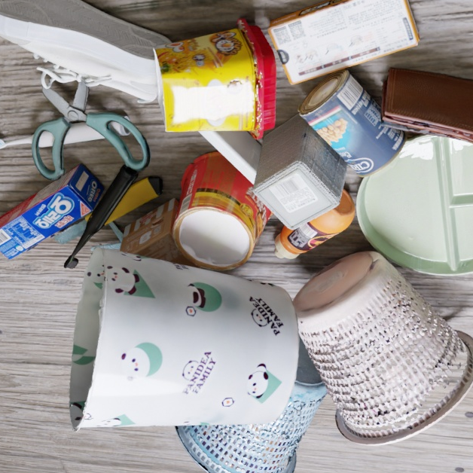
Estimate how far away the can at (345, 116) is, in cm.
81.4
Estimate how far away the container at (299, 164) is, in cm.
85.0
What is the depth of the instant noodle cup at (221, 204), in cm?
92.8
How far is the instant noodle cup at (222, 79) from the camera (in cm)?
78.4
